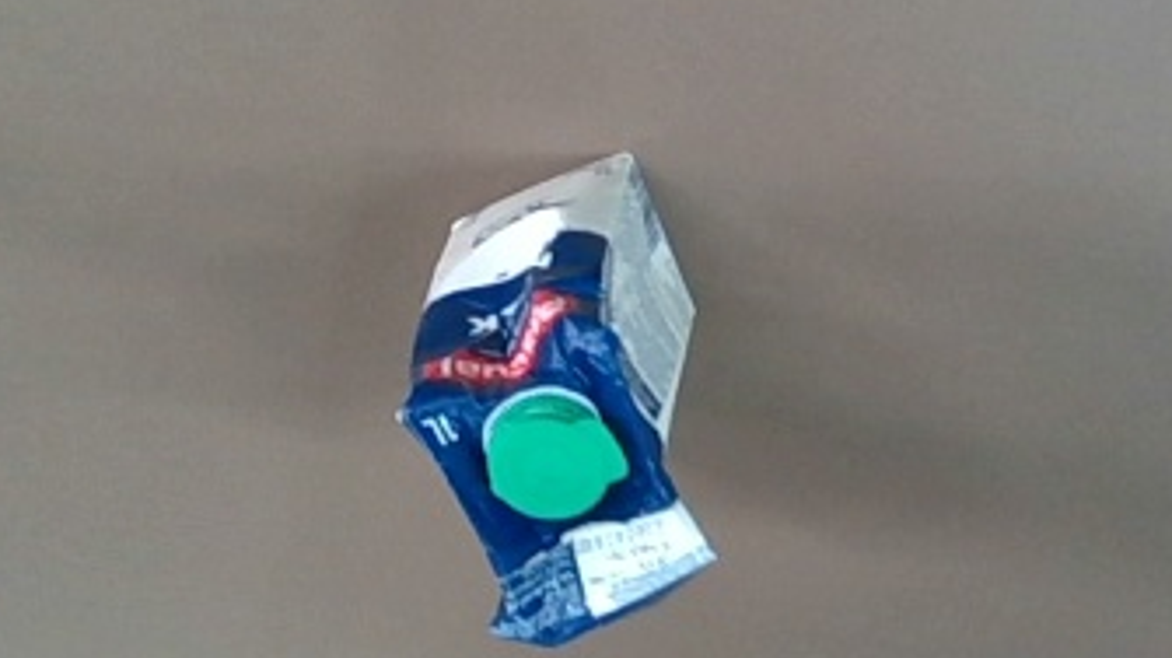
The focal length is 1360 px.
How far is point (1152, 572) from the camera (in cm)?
56.8
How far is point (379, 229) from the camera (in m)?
0.52
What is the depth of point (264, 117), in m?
0.50
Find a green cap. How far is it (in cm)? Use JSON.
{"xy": [558, 460], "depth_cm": 33.8}
